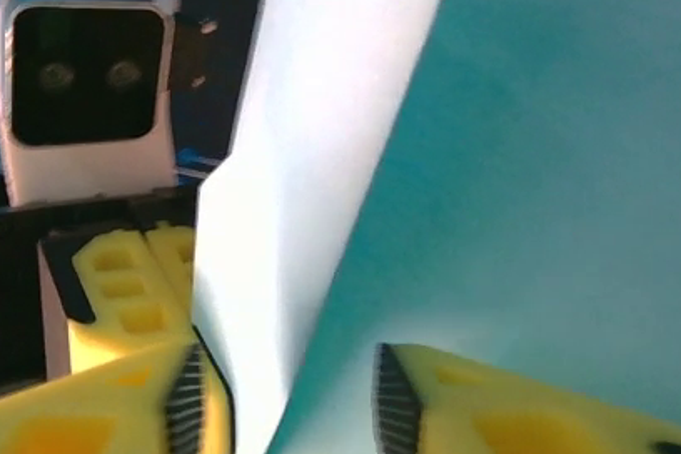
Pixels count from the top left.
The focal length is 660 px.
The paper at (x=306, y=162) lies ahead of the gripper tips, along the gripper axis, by 0.019 m.
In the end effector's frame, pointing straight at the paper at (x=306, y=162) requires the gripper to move up.
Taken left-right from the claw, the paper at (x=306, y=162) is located 0.002 m right.
